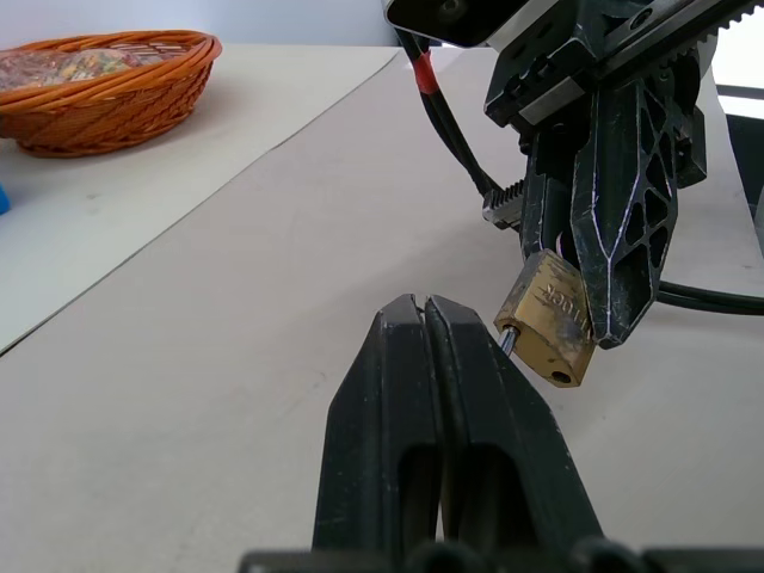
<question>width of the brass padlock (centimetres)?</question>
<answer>2.0cm</answer>
